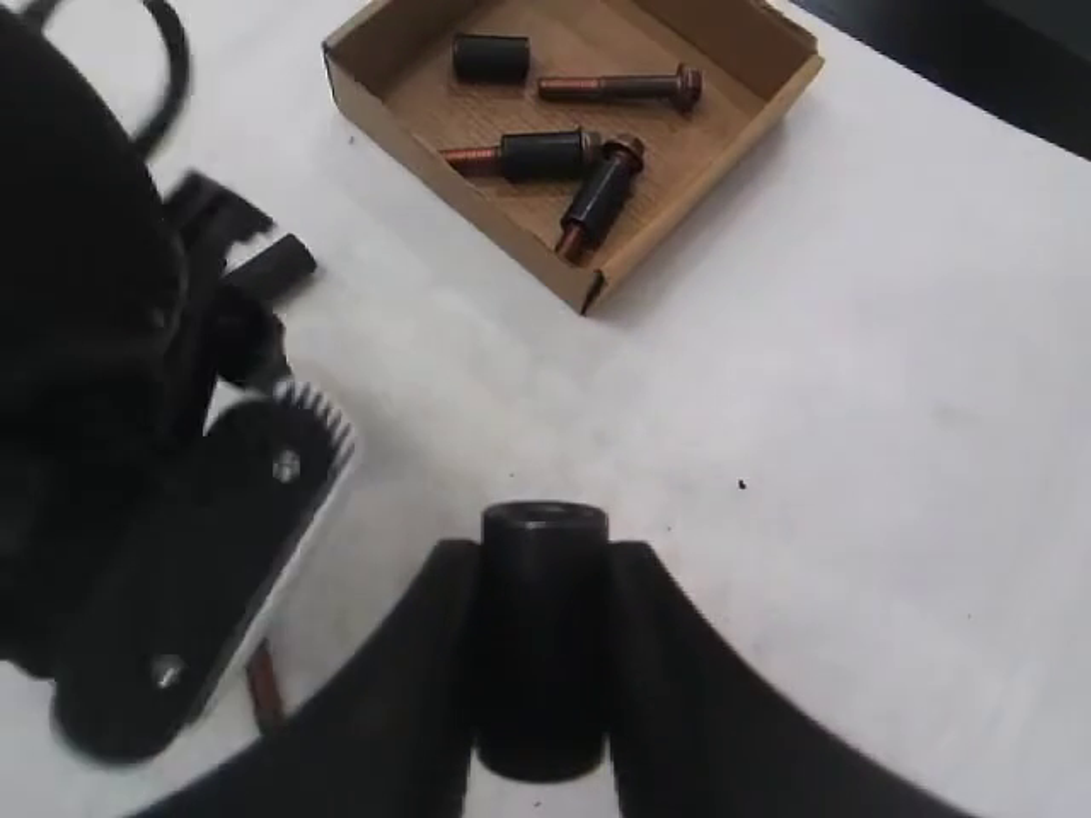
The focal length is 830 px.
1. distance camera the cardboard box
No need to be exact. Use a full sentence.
From where the picture was taken, the cardboard box is about 33 cm away.
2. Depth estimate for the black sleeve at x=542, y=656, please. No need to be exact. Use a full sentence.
The distance between the lens and the black sleeve at x=542, y=656 is 10 cm.
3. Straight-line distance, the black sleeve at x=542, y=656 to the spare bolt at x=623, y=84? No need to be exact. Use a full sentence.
The black sleeve at x=542, y=656 and the spare bolt are 33 cm apart.
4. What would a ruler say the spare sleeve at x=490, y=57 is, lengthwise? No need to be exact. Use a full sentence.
The longest side of the spare sleeve at x=490, y=57 is approximately 3 cm.
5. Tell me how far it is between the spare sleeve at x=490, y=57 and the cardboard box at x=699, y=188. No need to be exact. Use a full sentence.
Taking depth into account, the spare sleeve at x=490, y=57 and the cardboard box are 12 cm apart.
